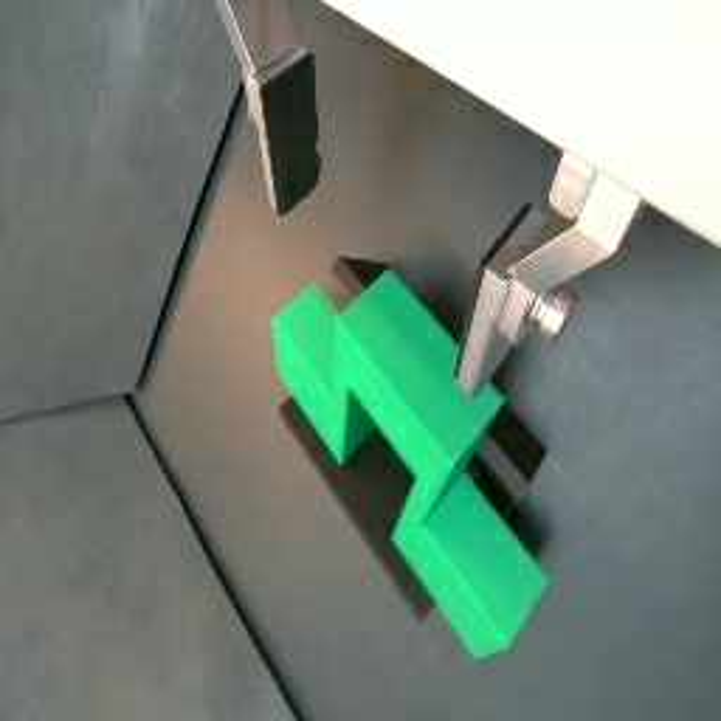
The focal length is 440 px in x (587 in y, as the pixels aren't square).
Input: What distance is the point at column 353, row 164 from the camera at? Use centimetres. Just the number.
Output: 26.7
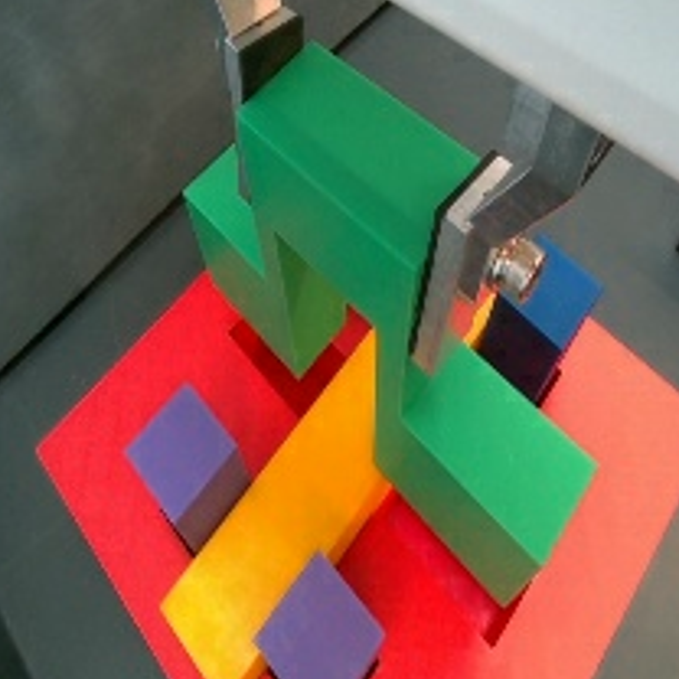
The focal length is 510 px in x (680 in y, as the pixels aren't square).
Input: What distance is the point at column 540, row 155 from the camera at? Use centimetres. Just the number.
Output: 9.4
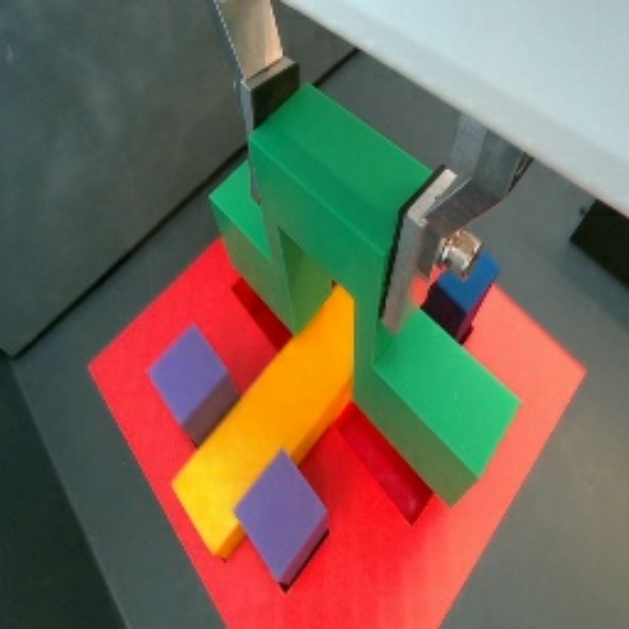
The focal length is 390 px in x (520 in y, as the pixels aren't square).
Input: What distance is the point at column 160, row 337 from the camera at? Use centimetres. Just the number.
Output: 26.1
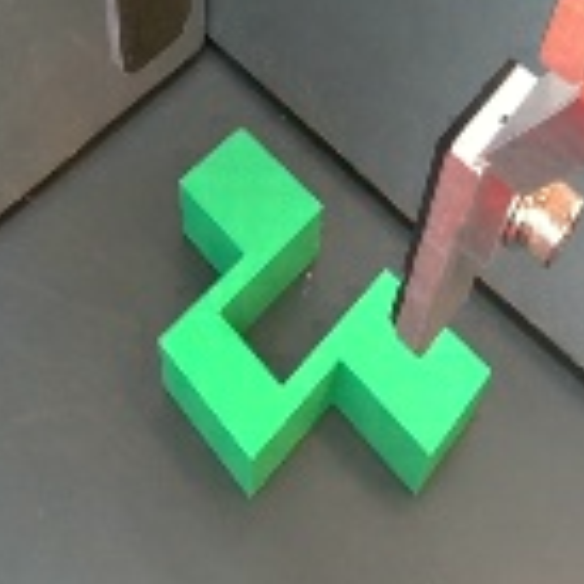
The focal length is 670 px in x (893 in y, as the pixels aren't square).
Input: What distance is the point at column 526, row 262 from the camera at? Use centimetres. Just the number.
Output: 34.6
